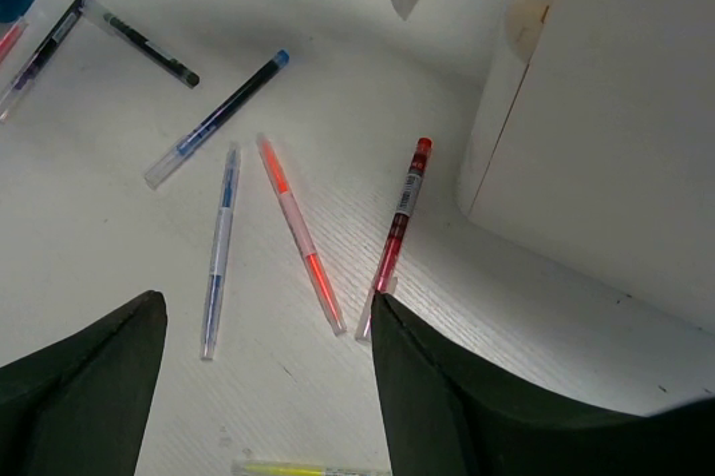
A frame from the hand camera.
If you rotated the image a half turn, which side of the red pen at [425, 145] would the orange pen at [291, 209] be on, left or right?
right
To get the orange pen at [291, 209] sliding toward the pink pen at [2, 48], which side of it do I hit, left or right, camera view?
right
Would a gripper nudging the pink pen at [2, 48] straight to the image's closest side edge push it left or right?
left
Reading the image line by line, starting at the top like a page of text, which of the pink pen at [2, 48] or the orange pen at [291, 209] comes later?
the orange pen
